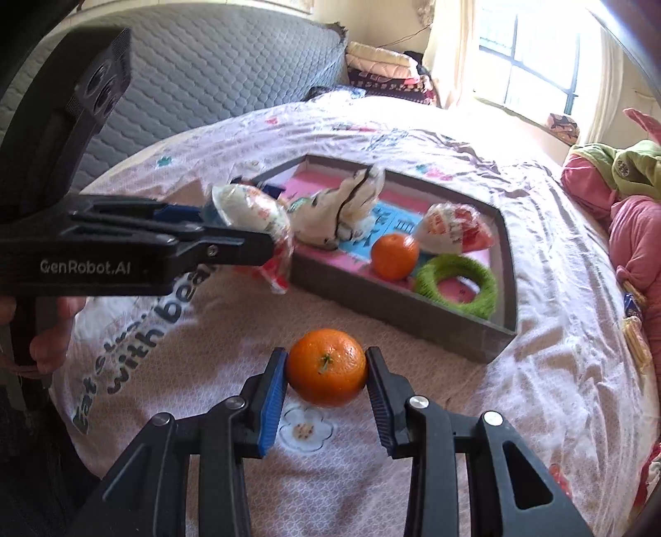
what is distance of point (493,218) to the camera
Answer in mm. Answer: Approx. 278mm
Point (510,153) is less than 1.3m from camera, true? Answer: Yes
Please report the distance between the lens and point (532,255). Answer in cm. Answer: Approx. 25.5cm
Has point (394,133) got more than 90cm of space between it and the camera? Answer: No
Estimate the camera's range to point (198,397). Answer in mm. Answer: Approx. 140mm
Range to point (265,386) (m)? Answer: Approx. 0.088m
